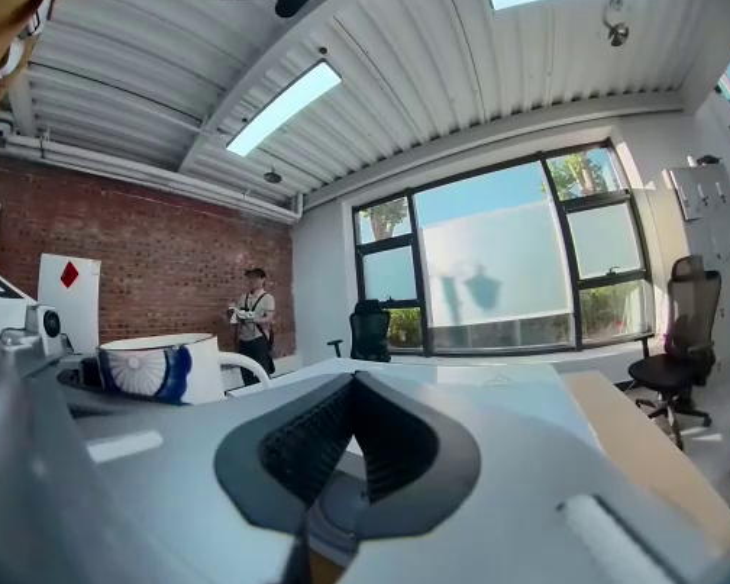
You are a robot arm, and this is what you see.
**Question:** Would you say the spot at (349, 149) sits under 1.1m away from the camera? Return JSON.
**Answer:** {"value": false}

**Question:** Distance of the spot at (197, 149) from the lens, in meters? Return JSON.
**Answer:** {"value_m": 1.56}

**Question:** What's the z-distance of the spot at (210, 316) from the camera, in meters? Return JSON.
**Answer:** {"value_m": 2.37}

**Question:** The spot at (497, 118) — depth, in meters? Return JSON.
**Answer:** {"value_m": 1.70}

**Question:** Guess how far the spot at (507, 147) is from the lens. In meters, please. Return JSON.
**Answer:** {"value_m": 1.79}

